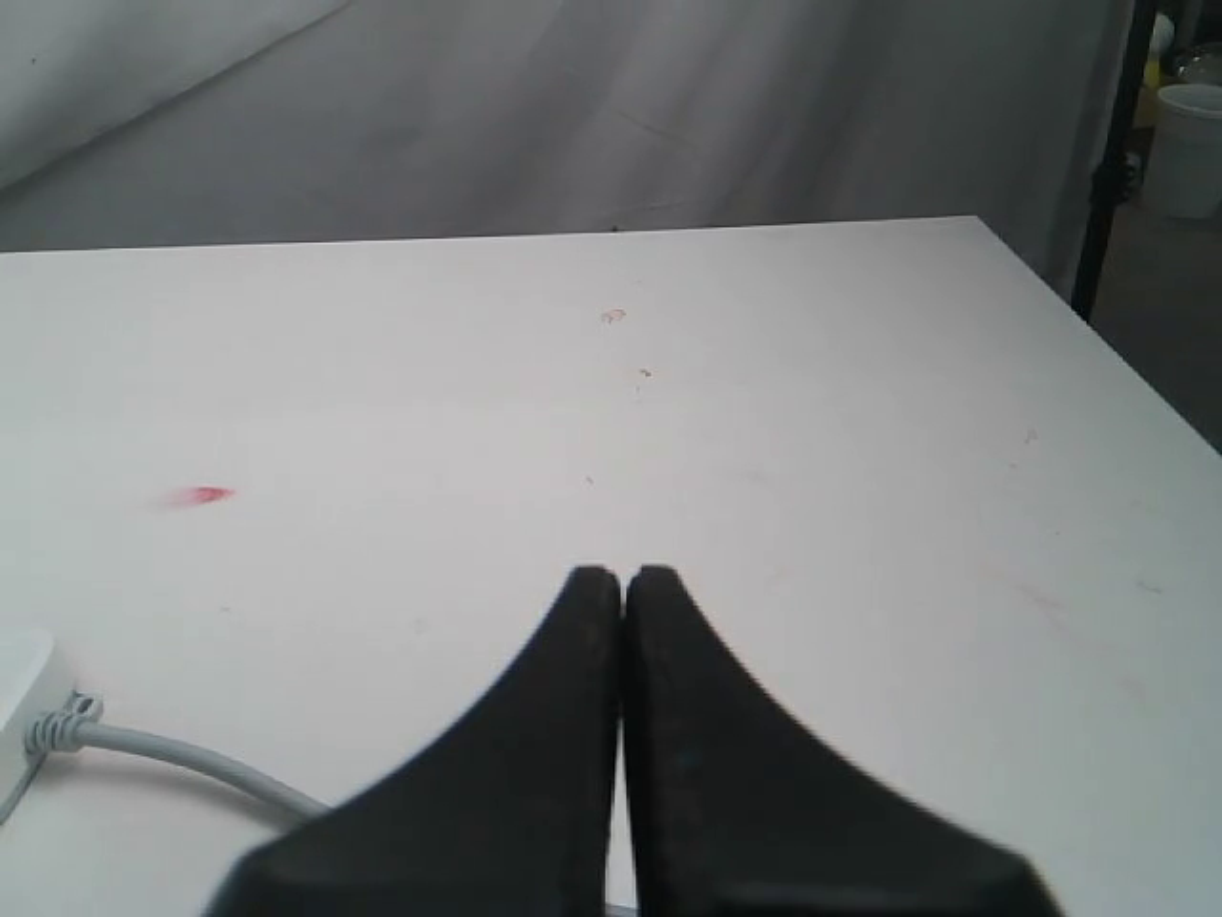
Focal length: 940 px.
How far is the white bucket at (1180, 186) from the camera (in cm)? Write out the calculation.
True size ≈ 35.5 cm
Edge pixels: (1181, 86), (1181, 216)
Size in pixels = 216 − 86 = 130 px
Depth = focal length × true size / size in pixels = 940 × 35.5 / 130 = 256.7 cm
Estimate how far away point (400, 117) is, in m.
0.908
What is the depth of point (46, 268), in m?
0.634
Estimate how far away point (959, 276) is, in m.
0.616
